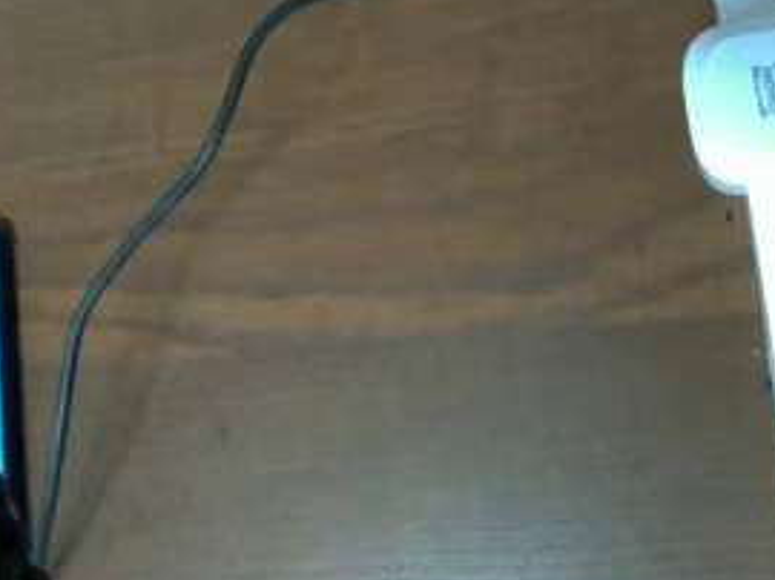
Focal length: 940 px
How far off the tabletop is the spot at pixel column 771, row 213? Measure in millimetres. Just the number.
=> 26
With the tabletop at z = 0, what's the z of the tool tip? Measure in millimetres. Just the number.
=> 241
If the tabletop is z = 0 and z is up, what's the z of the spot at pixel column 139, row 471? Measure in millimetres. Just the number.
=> 0
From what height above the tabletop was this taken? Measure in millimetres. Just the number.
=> 336
